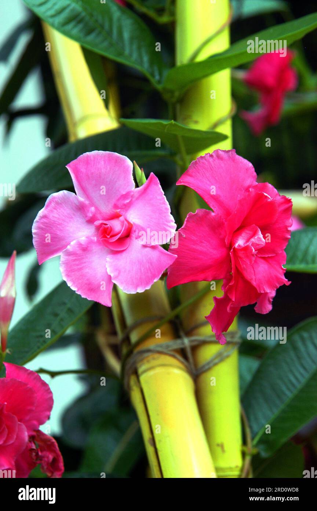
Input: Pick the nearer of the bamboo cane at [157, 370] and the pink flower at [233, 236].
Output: the pink flower
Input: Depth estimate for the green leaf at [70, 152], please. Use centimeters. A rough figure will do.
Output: 50 cm
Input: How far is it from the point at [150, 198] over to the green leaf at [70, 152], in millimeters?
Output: 151 mm
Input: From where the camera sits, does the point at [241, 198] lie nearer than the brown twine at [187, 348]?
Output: yes
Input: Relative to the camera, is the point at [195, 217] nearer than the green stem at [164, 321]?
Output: yes
